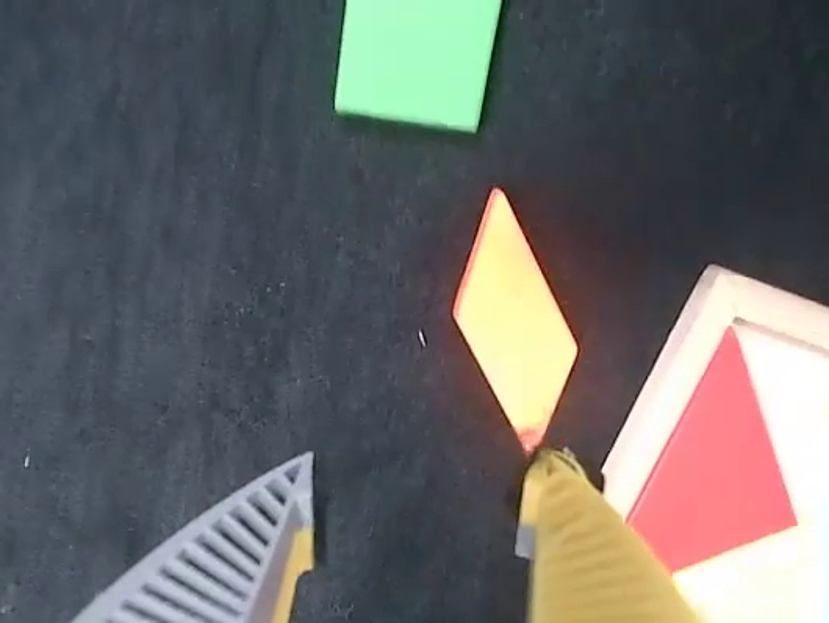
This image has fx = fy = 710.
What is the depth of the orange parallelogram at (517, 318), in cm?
18.8
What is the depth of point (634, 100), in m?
0.173
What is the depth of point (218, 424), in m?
0.203
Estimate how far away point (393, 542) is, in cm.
21.6
